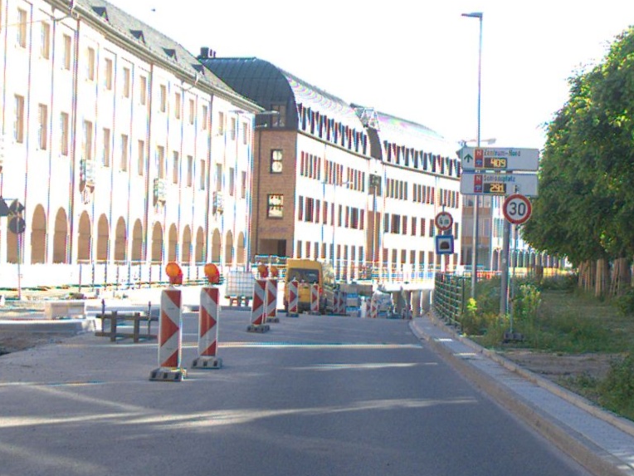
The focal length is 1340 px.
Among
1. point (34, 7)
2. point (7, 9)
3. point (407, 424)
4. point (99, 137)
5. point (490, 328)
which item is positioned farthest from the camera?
point (99, 137)

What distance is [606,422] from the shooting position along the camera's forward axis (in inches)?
500

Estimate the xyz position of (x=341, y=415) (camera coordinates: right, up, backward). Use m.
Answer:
(0.27, -1.81, -14.32)

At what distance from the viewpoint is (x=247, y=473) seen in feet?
33.5

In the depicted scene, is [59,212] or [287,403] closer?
[287,403]

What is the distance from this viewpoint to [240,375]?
749 inches

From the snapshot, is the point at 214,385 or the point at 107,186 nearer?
the point at 214,385

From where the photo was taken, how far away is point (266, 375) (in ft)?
62.8

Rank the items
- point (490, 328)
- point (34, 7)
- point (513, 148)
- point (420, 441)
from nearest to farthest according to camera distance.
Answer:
point (420, 441), point (490, 328), point (513, 148), point (34, 7)

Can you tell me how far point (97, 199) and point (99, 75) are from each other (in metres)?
6.25

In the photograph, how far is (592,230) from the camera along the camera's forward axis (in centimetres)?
5112

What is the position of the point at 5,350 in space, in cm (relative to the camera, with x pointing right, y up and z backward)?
(-513, -176, -2220)

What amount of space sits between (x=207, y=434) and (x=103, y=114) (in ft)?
202

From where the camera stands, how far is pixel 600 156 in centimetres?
4200

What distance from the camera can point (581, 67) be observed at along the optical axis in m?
62.8

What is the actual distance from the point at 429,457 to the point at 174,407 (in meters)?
4.42

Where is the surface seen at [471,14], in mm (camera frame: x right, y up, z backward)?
(4582, 6292, -39688)

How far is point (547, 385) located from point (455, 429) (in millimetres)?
4104

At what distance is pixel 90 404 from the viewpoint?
14.8 meters

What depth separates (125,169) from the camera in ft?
254

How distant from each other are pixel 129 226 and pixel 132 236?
95 centimetres

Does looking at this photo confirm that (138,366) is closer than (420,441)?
No

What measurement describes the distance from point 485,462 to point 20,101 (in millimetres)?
51883
